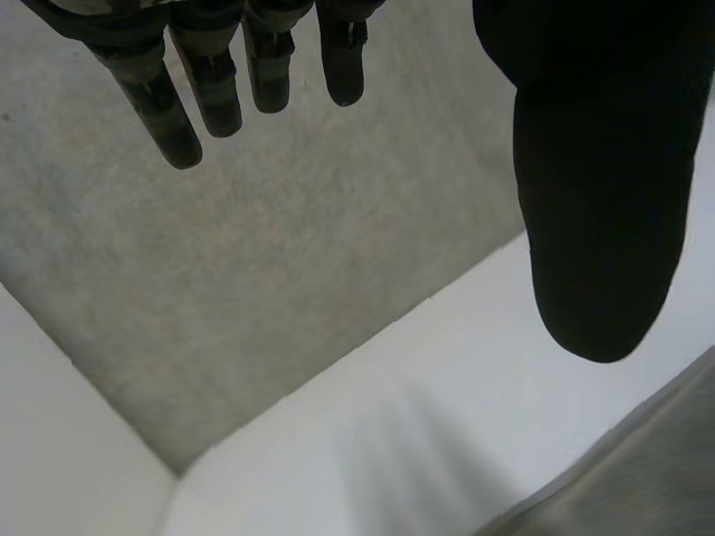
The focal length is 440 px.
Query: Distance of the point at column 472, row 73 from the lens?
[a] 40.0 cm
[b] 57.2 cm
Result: [b]
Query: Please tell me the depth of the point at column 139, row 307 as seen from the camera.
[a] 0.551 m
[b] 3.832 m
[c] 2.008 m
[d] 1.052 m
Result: [a]
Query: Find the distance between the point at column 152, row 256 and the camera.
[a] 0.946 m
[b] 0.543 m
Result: [b]
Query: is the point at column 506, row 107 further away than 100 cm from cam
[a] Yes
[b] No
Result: [b]
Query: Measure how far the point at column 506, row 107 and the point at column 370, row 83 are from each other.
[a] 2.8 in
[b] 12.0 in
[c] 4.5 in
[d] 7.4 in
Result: [d]
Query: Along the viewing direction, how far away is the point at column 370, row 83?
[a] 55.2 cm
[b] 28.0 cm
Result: [a]
